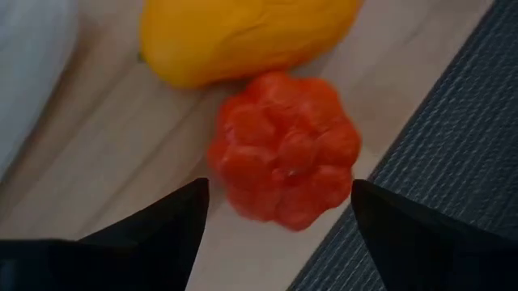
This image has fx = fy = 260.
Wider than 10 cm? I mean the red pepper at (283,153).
no

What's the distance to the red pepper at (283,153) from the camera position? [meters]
About 0.106 m.

